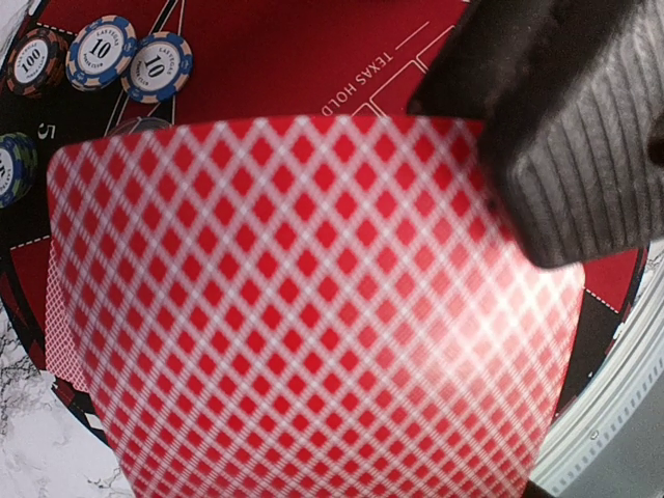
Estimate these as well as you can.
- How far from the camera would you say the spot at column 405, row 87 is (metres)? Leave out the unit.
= 0.166
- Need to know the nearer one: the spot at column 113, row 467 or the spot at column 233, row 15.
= spot at column 233, row 15
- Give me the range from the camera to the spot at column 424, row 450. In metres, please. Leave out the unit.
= 0.039
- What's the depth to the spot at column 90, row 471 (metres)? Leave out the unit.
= 0.180
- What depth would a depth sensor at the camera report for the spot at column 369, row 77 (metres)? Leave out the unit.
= 0.162
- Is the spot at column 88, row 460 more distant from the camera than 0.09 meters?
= yes
